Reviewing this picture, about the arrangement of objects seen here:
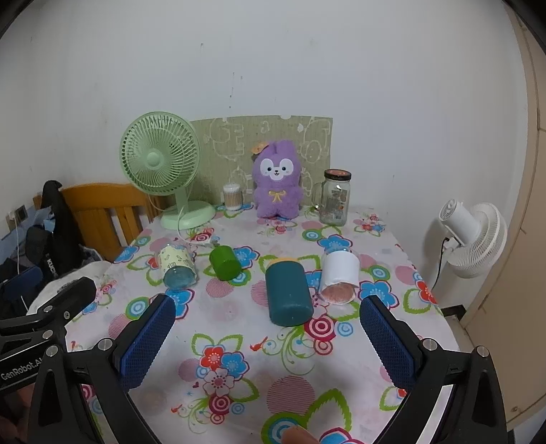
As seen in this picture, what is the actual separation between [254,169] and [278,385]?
21.02 inches

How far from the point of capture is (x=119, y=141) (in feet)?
2.040

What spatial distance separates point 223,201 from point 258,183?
0.154 meters

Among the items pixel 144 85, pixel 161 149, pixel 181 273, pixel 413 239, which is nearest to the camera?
pixel 181 273

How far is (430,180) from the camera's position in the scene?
649 mm

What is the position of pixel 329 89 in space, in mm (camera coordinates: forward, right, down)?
(551, 166, -389)

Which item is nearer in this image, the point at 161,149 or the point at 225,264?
the point at 225,264

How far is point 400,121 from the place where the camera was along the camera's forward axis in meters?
0.573

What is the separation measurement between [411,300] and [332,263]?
0.176 meters

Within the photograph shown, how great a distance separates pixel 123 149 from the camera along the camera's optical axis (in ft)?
1.436

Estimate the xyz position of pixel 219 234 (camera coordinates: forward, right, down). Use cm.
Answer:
(55.4, -13.7, 3.1)

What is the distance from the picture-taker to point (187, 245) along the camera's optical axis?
50.5 centimetres

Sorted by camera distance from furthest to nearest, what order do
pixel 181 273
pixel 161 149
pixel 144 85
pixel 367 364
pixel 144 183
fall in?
pixel 144 85 > pixel 144 183 > pixel 161 149 > pixel 181 273 > pixel 367 364

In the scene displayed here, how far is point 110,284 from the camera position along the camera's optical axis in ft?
1.191

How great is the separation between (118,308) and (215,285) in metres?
0.201

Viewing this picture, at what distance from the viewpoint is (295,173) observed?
0.600 m

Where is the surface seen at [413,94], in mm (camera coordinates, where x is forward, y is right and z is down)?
(522, 459, -423)

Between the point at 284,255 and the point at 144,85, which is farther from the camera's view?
the point at 144,85

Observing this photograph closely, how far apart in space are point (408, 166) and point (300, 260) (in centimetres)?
52.0

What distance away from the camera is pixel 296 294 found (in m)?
0.297

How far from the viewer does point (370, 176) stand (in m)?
0.663

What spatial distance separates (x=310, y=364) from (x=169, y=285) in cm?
26.9

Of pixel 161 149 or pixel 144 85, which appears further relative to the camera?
pixel 144 85
